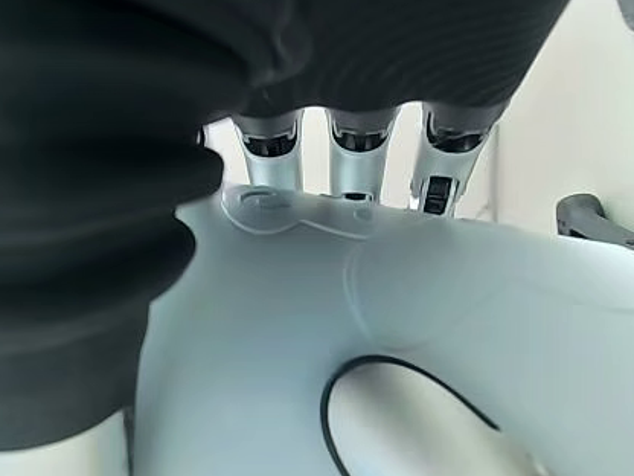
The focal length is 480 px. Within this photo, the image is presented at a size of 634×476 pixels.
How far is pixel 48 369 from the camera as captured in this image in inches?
2.47

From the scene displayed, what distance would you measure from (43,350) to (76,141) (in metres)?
0.03

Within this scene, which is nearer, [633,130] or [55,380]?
[55,380]

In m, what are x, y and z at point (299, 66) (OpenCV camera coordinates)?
(-0.003, -0.026, 0.079)

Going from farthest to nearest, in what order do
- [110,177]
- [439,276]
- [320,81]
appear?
[439,276] > [320,81] > [110,177]

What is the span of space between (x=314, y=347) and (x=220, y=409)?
0.02 m

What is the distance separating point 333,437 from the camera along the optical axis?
9.2cm

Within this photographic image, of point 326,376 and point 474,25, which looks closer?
point 474,25

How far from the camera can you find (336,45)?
0.08m

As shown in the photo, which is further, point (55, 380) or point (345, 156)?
point (345, 156)

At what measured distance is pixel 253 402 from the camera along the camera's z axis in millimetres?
96

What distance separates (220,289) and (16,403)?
4.5 centimetres

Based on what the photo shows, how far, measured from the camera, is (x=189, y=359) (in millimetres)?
98

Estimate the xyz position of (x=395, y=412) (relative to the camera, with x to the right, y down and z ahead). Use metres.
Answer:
(0.015, 0.034, 0.088)

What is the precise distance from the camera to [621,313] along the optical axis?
106mm

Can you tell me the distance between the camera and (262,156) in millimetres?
135

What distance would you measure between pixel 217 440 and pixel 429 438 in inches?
1.71

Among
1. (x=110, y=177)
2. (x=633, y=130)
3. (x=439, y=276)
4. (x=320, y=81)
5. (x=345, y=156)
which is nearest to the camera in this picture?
(x=110, y=177)

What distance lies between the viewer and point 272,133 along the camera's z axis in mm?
123

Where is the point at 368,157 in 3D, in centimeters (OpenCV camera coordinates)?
(1.4, -2.1, 13.5)

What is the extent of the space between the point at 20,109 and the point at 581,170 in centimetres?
59.8

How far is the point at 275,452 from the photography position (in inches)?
3.74

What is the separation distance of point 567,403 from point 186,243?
8.0 cm
